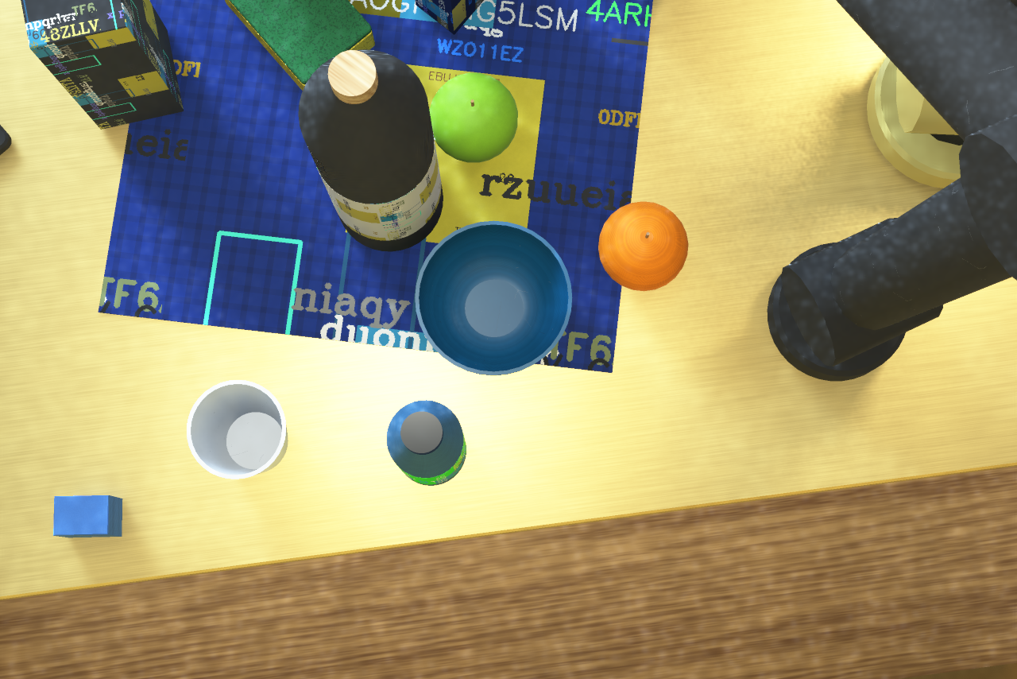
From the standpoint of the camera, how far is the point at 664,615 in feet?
6.211

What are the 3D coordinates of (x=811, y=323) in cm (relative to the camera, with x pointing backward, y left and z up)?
(-115.1, -22.6, 1.2)

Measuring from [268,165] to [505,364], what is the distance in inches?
10.21

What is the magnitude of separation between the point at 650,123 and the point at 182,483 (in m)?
0.481

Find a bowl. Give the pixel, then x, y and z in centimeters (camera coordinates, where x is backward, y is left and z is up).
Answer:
(493, 298), at (-125.2, 1.2, 3.3)

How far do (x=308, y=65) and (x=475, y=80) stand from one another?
0.138 m

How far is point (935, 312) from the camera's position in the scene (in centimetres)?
114.0

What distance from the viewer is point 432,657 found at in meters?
1.885

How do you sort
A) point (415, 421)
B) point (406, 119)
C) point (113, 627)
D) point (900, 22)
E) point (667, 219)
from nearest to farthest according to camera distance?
point (900, 22), point (406, 119), point (415, 421), point (667, 219), point (113, 627)

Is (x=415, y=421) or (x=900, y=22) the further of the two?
(x=415, y=421)

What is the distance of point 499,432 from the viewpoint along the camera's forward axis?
1.240 metres

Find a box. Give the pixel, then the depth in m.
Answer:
[106, 56], 1.135 m

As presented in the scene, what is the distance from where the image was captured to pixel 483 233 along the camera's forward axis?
1229mm

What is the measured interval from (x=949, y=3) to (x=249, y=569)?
1.323 metres

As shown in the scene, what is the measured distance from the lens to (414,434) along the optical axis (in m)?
1.101

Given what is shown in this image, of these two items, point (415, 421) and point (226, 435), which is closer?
point (415, 421)

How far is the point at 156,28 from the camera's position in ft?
4.038

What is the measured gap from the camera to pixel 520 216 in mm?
1268

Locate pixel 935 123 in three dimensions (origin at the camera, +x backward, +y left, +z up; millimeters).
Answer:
(-1161, -321, 162)
